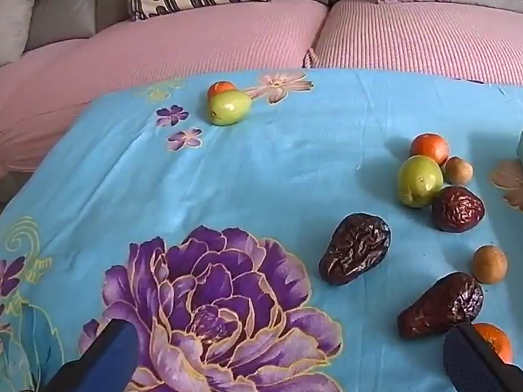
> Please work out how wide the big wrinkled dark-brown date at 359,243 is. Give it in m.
Looks like 0.035 meters.
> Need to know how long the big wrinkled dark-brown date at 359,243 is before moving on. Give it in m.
0.051 meters, roughly.
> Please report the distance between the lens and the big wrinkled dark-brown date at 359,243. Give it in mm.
231 millimeters or so.
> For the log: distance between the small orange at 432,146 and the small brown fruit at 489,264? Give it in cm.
12.5 centimeters or so.
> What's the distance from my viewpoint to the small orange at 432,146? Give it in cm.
The camera is 29.9 centimeters from the small orange at 432,146.
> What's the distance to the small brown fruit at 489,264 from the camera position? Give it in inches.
Depth: 8.5 inches.
